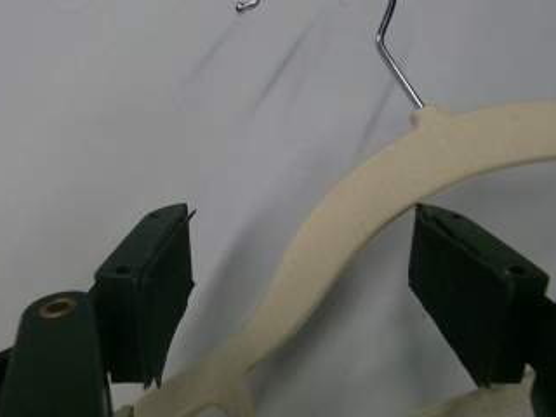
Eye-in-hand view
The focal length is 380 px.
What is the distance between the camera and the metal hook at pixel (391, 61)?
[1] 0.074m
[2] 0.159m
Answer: 2
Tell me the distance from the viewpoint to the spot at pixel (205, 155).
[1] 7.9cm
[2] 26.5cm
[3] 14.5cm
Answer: 3
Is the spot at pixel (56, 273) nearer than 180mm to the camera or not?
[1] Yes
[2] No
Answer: 1
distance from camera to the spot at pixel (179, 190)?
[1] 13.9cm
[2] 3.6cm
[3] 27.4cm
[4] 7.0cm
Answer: 1
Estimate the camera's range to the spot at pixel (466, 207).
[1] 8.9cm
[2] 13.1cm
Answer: 2
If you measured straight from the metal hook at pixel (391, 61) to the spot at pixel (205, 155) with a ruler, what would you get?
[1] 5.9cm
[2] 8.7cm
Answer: 2
